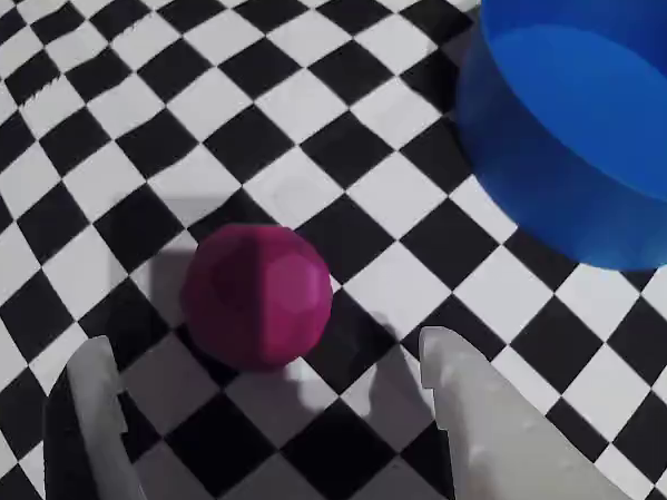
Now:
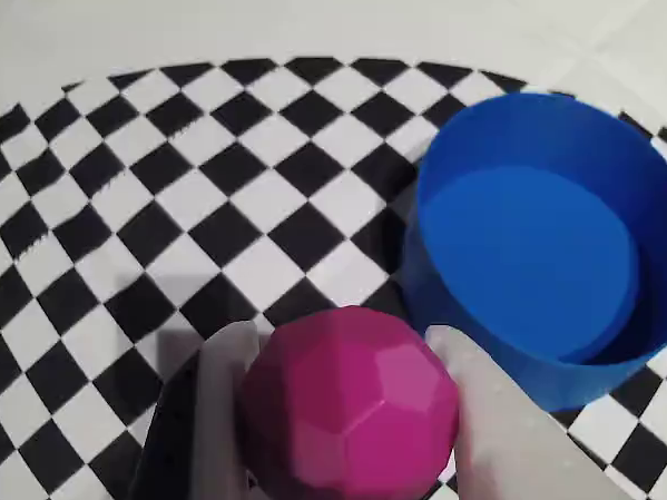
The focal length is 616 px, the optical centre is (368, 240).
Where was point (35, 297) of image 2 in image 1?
[38, 142]
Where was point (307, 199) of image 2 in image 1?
[352, 38]
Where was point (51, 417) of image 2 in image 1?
[41, 270]
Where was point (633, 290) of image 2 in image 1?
out of view
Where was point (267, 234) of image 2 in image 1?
[307, 67]
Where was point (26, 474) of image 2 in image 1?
[3, 342]
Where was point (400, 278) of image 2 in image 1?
[456, 117]
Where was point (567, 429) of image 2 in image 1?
[638, 293]
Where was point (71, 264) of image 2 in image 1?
[83, 104]
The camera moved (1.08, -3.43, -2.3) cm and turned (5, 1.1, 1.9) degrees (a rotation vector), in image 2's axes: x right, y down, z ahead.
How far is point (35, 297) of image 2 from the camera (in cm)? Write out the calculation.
Match in image 1: (38, 142)
Lens distortion: too large to triangulate
Estimated depth ≈ 18.9 cm
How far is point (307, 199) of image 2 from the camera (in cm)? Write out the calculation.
Match in image 1: (352, 38)
Lens distortion: too large to triangulate
Estimated depth ≈ 21.7 cm
